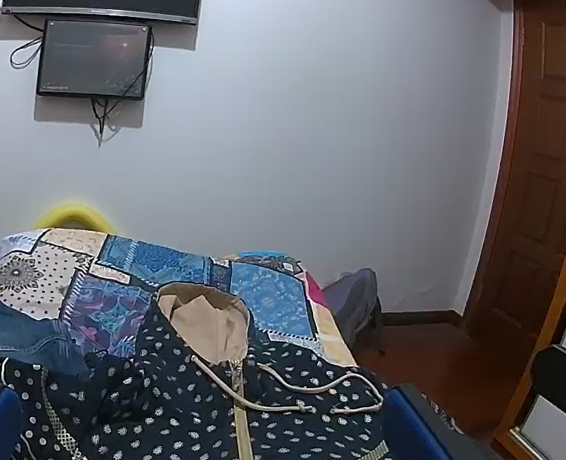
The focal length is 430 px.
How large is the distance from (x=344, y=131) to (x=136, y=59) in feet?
3.087

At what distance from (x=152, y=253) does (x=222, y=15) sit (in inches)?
42.49

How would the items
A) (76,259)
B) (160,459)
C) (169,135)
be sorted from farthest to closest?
1. (169,135)
2. (76,259)
3. (160,459)

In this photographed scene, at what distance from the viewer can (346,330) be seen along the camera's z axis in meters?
1.760

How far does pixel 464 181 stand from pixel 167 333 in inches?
82.43

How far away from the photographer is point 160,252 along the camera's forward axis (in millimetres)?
998

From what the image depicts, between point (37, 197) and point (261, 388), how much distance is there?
1337mm

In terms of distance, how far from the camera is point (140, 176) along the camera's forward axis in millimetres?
1605

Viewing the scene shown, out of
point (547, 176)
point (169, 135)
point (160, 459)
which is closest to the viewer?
point (160, 459)

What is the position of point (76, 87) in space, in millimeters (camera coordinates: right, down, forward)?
(-708, -525, 1353)

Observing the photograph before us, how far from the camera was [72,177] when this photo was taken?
1.497 m

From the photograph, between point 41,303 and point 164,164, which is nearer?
point 41,303

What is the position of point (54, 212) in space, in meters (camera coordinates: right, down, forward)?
(-0.865, -0.079, 1.485)

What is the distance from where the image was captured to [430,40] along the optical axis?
195.9cm

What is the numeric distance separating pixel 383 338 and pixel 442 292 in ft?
1.851

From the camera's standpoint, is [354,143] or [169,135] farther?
[354,143]

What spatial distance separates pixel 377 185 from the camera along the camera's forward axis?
6.702 ft

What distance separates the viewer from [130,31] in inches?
54.10

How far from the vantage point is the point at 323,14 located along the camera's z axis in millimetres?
1714

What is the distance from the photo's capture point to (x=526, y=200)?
2.039 metres

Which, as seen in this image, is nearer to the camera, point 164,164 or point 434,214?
point 164,164

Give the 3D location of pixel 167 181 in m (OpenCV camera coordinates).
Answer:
(-0.449, -0.197, 1.652)

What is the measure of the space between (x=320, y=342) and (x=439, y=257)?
64.82 inches
